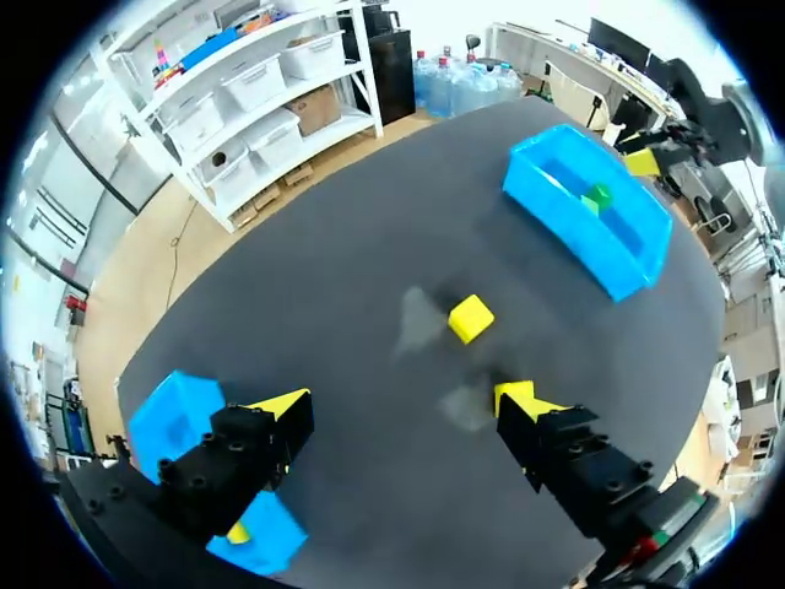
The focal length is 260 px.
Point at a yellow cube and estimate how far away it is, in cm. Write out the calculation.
Location: (470, 318)
Edge pixels: (458, 304), (481, 331)
Span in the image = sqrt((481 - 458)^2 + (331 - 304)^2) = 35 px
Actual span: about 3.2 cm
Distance = focal length * actual span / span in the image = 260 * 3.2 / 35 = 23.8 cm
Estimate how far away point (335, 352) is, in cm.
25.5
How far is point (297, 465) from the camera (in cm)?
21.3
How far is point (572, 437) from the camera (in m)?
0.062
